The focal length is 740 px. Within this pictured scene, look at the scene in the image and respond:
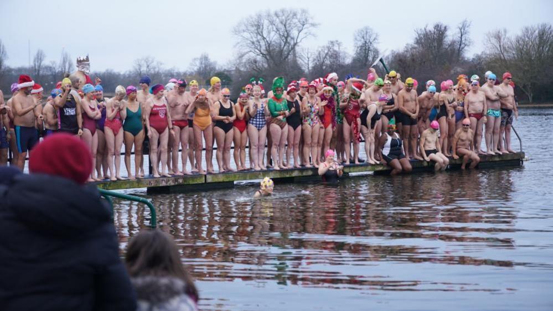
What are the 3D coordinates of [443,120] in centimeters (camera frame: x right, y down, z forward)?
(438, -92, 1939)

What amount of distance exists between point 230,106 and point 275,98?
1.21 m

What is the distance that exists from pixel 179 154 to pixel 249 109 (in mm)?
4581

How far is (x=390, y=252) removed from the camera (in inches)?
359

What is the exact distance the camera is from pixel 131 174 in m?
15.6

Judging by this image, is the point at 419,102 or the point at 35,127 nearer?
the point at 35,127

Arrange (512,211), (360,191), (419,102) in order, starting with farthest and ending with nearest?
1. (419,102)
2. (360,191)
3. (512,211)

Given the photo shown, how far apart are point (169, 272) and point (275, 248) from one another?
5581 millimetres

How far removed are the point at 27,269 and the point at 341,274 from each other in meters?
4.93

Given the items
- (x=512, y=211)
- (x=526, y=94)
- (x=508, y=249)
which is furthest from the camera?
(x=526, y=94)

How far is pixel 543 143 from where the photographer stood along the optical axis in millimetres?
30312

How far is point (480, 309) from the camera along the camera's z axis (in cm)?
667

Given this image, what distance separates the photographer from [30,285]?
353 cm

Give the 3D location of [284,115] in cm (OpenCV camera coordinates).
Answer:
(18, -90, 1691)

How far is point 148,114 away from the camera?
49.5 feet

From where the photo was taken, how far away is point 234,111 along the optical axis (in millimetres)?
16344

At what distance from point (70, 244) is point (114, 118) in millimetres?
11465

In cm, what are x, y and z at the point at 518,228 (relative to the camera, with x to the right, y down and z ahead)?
(348, 105, 1064)

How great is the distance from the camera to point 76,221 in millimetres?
3438

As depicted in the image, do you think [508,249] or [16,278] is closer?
[16,278]

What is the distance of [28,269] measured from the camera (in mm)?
3529

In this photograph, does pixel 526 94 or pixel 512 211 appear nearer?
pixel 512 211

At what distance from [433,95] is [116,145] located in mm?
8365
